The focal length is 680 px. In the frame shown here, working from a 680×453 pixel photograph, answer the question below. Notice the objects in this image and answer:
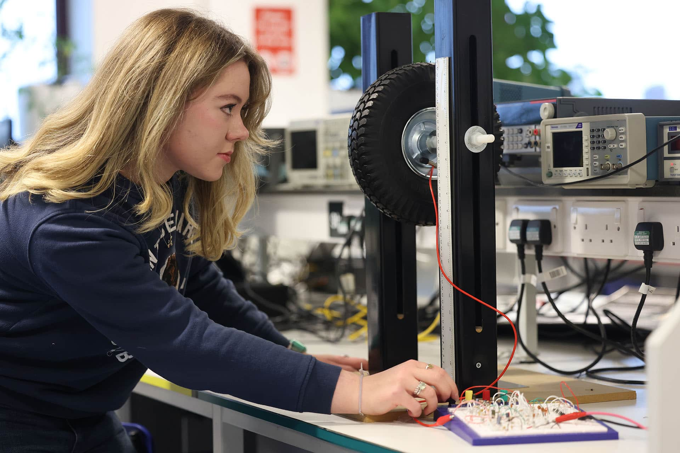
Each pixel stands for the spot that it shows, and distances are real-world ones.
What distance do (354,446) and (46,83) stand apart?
9.03ft

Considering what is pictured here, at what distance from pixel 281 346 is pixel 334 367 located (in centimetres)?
9

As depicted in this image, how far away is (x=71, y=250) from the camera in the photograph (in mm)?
978

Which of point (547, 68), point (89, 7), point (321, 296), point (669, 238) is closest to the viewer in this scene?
point (669, 238)

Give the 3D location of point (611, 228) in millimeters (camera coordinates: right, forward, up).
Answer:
(544, 1367, -3)

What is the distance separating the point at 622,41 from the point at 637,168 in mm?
3992

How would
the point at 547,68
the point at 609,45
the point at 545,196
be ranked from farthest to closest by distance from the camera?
the point at 547,68 → the point at 609,45 → the point at 545,196

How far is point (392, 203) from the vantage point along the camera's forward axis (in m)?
1.16

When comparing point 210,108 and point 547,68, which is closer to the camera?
point 210,108

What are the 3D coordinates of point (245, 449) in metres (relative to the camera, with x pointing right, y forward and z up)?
(-0.19, 1.41, -0.46)

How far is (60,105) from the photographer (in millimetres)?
1300

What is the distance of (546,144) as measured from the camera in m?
1.34

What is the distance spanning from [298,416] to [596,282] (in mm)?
1316

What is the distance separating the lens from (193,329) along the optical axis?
3.30ft

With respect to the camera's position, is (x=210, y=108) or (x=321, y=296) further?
(x=321, y=296)

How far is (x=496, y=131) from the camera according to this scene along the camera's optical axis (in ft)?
3.69

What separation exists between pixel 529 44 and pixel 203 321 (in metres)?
6.19

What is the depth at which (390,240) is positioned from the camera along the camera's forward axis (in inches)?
50.7

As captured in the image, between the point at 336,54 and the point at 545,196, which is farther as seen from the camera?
the point at 336,54

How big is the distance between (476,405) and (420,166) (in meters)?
0.41

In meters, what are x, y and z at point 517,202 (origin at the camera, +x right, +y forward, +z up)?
(0.41, 1.57, 0.06)

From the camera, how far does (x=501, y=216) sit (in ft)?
5.29

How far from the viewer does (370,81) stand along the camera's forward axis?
131cm
